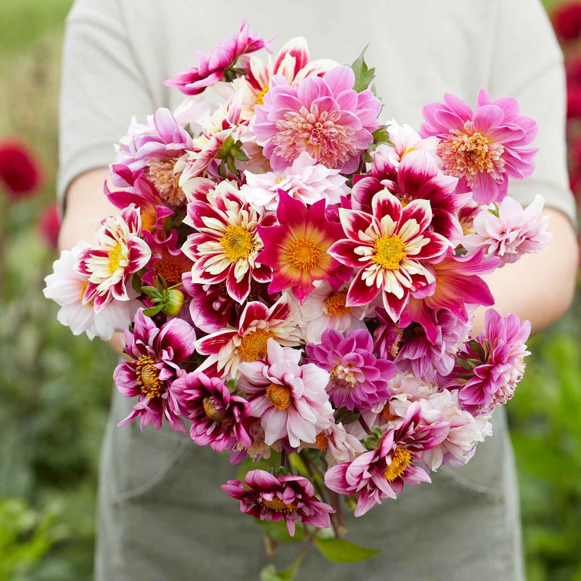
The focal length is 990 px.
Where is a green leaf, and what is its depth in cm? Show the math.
Location: (343, 551)
Edges: (315, 544), (376, 554)
Span in pixels = sqrt((376 - 315)^2 + (554 - 544)^2) = 62 px
True span ≈ 5.5 cm
Depth = focal length * true span / span in pixels = 990 * 5.5 / 62 = 87.8 cm
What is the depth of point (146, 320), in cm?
65.6
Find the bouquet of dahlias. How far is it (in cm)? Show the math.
Location: (309, 279)
Edges: (211, 51), (398, 490)
Span in pixels = sqrt((398 - 211)^2 + (490 - 51)^2) = 477 px
True span ≈ 31.7 cm
Depth = focal length * true span / span in pixels = 990 * 31.7 / 477 = 65.8 cm
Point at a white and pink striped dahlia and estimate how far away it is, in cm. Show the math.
Location: (389, 251)
Edges: (370, 302), (400, 202)
Span in pixels = sqrt((400 - 370)^2 + (302 - 202)^2) = 104 px
True span ≈ 6.5 cm
Depth = focal length * true span / span in pixels = 990 * 6.5 / 104 = 61.9 cm
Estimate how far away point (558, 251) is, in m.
1.017
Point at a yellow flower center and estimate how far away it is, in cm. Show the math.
Location: (148, 377)
Edges: (141, 356), (156, 397)
Span in pixels = sqrt((156 - 141)^2 + (397 - 356)^2) = 44 px
True span ≈ 2.9 cm
Depth = focal length * true span / span in pixels = 990 * 2.9 / 44 = 65.2 cm
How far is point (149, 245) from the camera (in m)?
0.680
